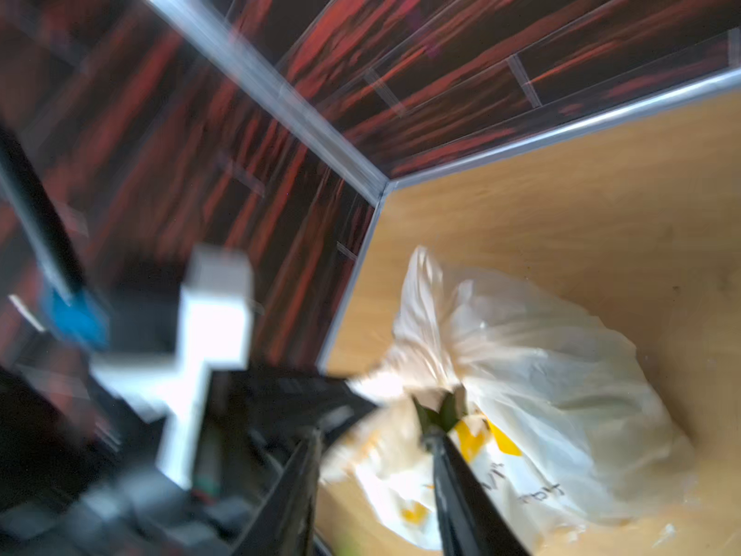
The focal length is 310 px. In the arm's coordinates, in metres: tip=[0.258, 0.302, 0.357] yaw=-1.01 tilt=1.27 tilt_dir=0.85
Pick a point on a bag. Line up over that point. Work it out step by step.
Bag: pixel (588, 452)
Going straight down, the gripper lands at: (558, 504)
Gap right in the image ≈ 0.029 m
Gap up in the image ≈ 0.018 m
Image right, in the arm's axes = (cos(yaw), sin(yaw)) = (cos(-1.01), sin(-1.01)) = (0.532, -0.847)
Image up, in the arm's axes = (-sin(yaw), cos(yaw)) = (0.847, 0.532)
Move = gap right · image right + gap up · image up = 0.029 · (0.532, -0.847) + 0.018 · (0.847, 0.532) = (0.031, -0.015) m
Goal = tip + move = (0.258, 0.302) + (0.031, -0.015) = (0.289, 0.287) m
Distance to move = √(0.031² + (-0.015)²) = 0.034 m
Already lined up (within 0.02 m)? 0.034 ≥ 0.02, so no
